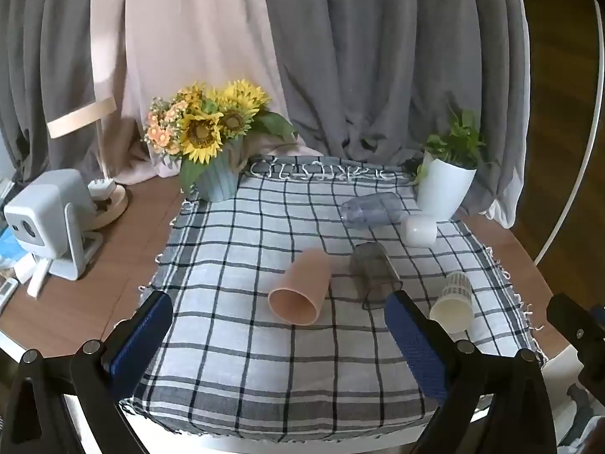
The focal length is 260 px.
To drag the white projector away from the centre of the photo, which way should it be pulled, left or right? Left
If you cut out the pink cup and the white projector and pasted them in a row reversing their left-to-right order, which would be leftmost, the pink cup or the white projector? The pink cup
